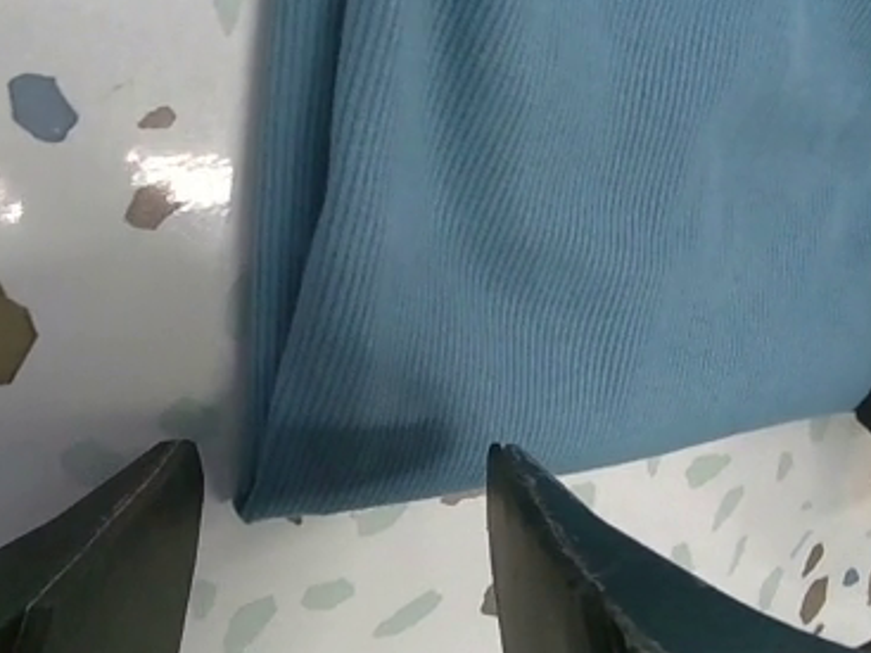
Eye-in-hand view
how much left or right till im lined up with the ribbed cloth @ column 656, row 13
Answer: Estimate: 5.6 centimeters to the right.
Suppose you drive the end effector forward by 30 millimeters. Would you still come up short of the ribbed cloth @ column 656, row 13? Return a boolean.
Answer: true
